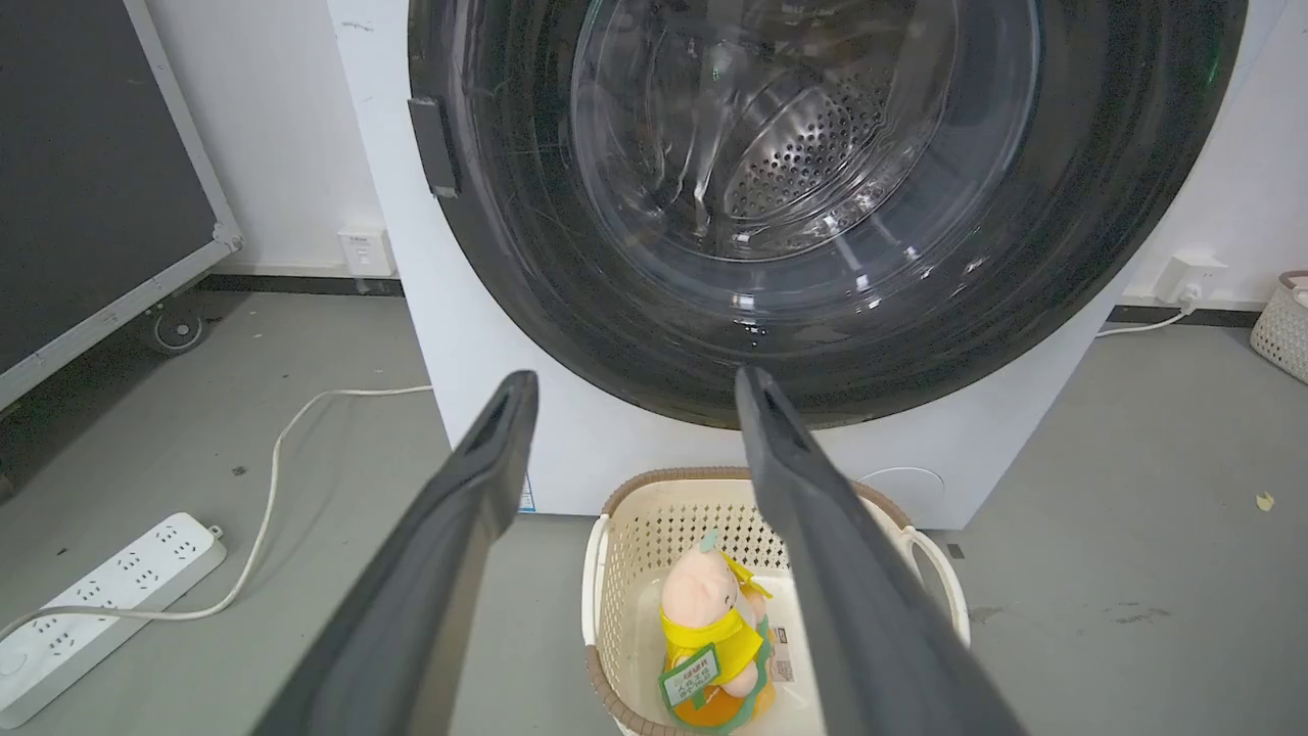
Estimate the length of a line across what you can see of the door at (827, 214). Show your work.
Actual size ≈ 47.3 cm
Endpoints: (445, 214), (1162, 214)
Apparent size = 1162 - 445 = 717 px
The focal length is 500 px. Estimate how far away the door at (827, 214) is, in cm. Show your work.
Distance from the camera = focal length · actual size / apparent size = 500 · 47.3 / 717 = 33.0 cm
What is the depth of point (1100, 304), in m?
0.40
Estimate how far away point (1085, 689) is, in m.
0.48
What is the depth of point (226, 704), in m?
0.47
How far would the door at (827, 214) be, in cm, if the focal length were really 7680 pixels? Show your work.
Distance from the camera = focal length · actual size / apparent size = 7680 · 47.3 / 717 = 506.6 cm
